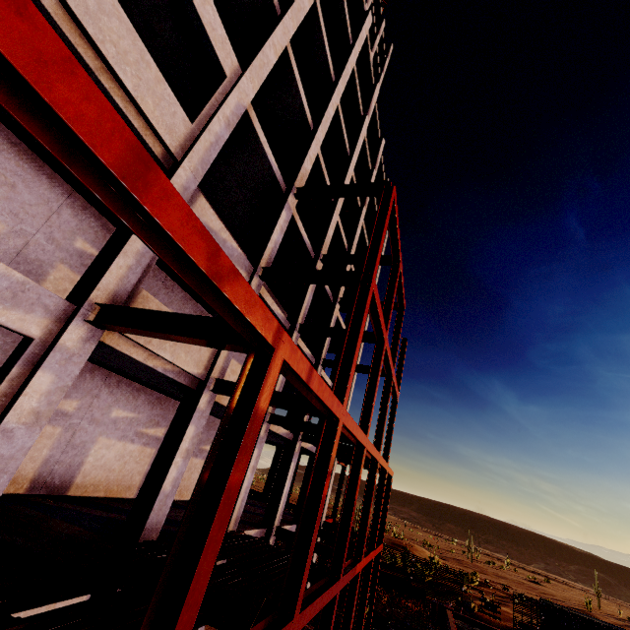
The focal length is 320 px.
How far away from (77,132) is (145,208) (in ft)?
1.76

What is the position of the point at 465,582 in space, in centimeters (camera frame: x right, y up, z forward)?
(2407, -4285, 5050)

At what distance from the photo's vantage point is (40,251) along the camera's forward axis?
8398 millimetres

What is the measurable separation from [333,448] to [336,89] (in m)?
16.4

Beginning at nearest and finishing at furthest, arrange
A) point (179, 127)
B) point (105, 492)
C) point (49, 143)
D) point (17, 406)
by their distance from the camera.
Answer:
1. point (49, 143)
2. point (17, 406)
3. point (179, 127)
4. point (105, 492)

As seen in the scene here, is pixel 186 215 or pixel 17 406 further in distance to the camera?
pixel 17 406

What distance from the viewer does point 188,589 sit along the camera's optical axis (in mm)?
3039

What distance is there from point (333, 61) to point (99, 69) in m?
17.2

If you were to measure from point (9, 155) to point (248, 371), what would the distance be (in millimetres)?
8657

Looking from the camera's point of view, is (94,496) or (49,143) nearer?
(49,143)

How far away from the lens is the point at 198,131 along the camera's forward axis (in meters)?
7.82

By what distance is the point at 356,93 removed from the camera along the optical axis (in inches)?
773

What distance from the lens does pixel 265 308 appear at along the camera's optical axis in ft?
12.6

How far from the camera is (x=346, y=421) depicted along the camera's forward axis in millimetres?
8062

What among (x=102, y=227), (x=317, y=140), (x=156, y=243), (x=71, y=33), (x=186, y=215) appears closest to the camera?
(x=186, y=215)

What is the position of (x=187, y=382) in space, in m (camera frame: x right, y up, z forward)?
(-3.45, -1.82, 8.52)

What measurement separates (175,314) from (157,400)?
903 cm

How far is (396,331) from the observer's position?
17062 millimetres

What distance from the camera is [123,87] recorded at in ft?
20.0

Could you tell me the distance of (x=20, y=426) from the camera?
16.1 ft

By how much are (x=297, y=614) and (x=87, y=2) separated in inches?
455

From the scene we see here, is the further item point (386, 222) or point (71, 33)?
point (386, 222)

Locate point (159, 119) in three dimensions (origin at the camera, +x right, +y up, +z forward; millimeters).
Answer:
(-3347, 4219, 6801)
